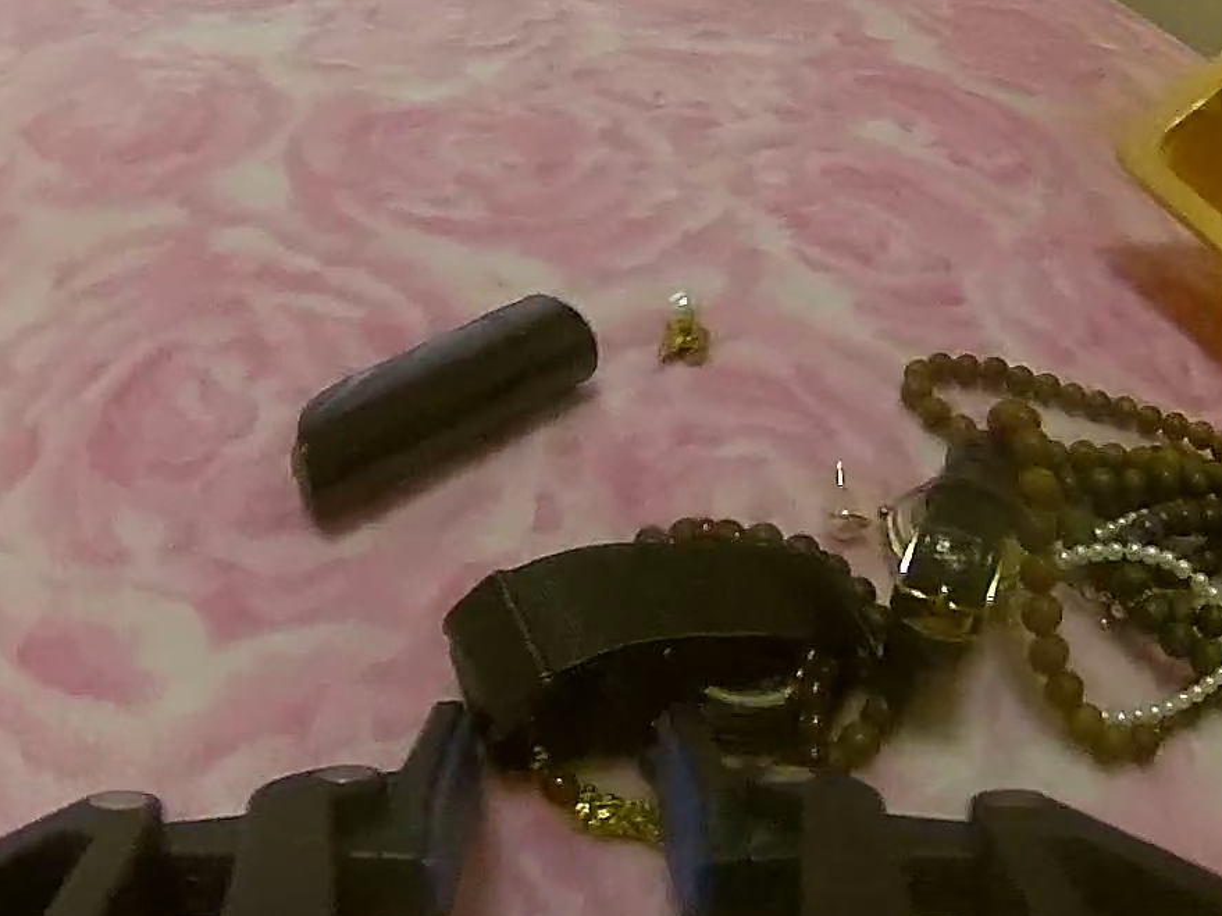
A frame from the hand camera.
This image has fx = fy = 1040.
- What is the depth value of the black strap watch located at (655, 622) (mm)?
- 160 millimetres or so.
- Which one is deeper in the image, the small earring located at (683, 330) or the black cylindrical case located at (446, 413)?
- The farther one is the small earring.
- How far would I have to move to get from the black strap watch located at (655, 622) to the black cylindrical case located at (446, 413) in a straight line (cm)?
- Roughly 7.2 centimetres.
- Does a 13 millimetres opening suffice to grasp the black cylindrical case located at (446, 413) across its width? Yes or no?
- no
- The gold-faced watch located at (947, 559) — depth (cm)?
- Depth: 16.1 centimetres.
